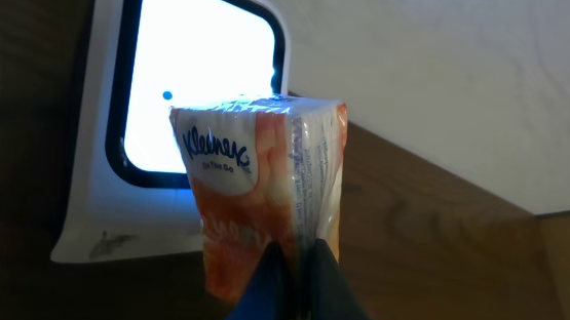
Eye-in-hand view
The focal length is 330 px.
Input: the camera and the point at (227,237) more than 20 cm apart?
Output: no
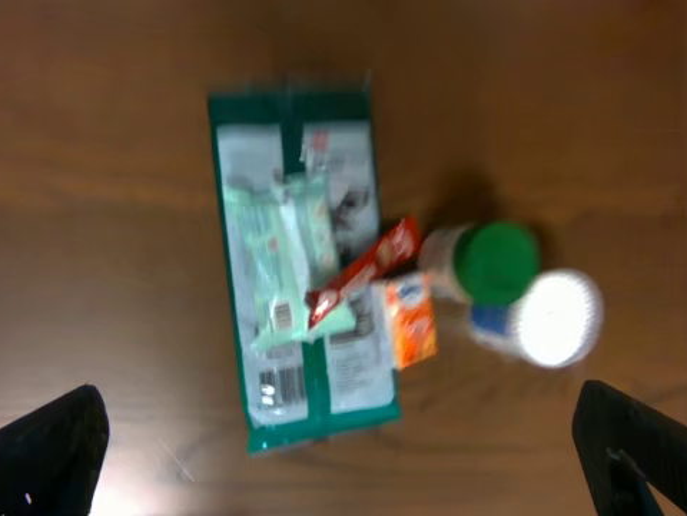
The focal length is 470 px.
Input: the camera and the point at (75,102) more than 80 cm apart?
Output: no
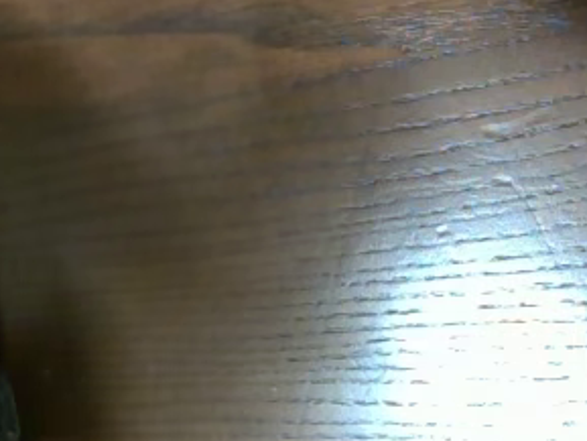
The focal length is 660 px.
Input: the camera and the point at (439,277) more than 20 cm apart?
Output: no
